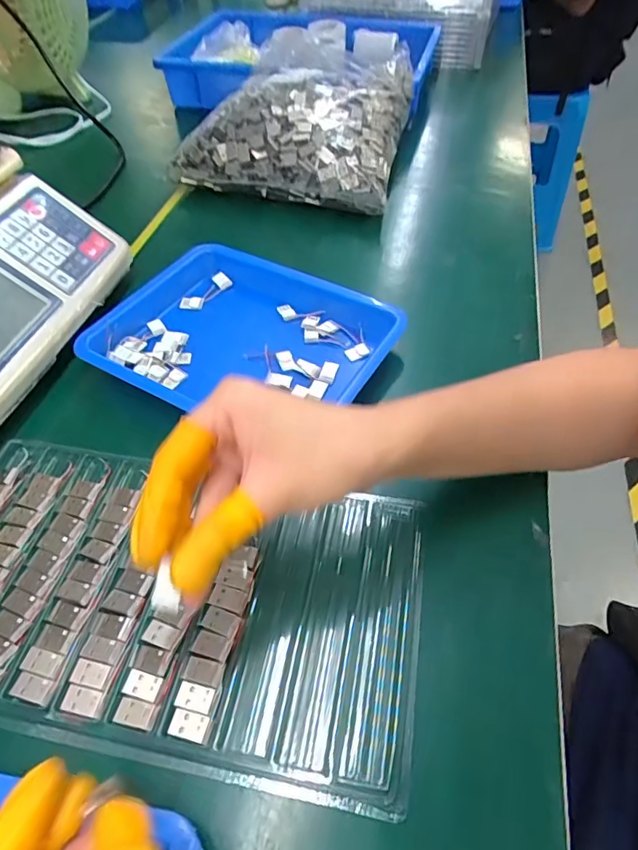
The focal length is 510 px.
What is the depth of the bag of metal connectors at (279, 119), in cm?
57.0
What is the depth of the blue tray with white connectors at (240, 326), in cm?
40.6
